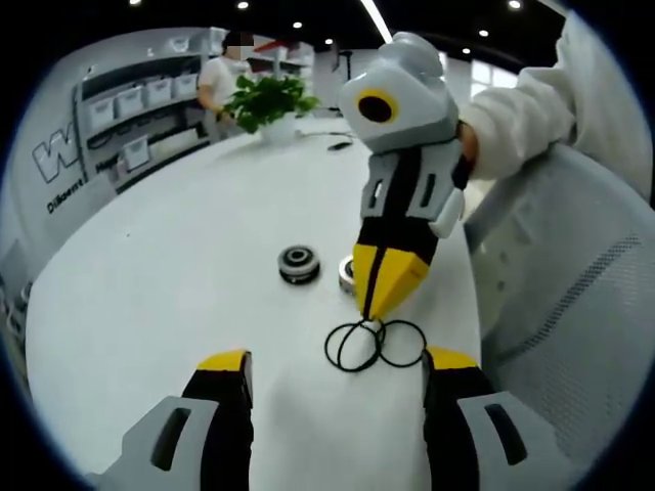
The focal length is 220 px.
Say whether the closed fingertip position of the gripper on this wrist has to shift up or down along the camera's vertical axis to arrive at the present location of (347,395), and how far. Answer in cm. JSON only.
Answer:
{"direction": "down", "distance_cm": 4.3}

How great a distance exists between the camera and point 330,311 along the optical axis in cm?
18.8

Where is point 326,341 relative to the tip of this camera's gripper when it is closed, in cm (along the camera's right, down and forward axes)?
(-0.9, 1.3, 4.9)

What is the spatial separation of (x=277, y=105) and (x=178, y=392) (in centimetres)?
81.0

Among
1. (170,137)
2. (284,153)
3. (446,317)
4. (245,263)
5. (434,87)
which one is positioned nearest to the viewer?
(434,87)

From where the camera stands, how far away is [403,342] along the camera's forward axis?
0.161 meters

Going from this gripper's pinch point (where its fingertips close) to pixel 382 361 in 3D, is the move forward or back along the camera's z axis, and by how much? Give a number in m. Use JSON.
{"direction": "forward", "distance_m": 0.034}

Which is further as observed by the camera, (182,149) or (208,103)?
(182,149)

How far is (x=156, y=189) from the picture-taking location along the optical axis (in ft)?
1.665

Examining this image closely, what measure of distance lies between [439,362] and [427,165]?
4.74 inches

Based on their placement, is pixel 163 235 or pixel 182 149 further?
pixel 182 149

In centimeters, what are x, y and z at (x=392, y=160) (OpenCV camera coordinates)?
(4.6, -7.2, 15.6)

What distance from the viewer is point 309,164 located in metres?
0.518

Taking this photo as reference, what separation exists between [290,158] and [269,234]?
388 mm

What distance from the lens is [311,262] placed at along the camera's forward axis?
21.1 centimetres

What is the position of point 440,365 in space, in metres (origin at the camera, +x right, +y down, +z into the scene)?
(0.049, 0.052, 0.081)

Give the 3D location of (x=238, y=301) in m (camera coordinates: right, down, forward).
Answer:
(-0.093, 0.049, 0.196)

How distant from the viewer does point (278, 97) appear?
23.67 inches

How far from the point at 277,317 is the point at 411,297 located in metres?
0.127

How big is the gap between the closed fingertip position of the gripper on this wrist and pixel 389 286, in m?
0.048

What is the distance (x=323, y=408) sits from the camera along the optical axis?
0.122 m

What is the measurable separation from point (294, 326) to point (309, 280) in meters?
0.053

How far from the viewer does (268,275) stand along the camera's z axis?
0.223 m

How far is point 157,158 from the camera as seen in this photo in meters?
1.558

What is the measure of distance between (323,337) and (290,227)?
0.555ft

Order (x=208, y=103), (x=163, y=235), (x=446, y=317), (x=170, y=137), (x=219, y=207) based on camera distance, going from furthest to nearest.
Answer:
(x=170, y=137) > (x=208, y=103) > (x=219, y=207) > (x=163, y=235) > (x=446, y=317)

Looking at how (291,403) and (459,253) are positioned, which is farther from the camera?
(459,253)
